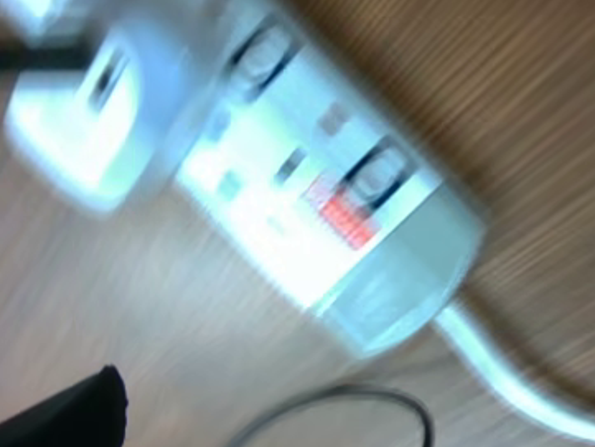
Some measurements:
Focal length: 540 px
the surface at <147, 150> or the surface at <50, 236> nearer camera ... The surface at <147, 150>.
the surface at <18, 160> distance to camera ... 0.267 meters.
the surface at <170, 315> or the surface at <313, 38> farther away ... The surface at <170, 315>.
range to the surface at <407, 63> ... 0.179 meters.
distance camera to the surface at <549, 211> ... 0.175 meters.
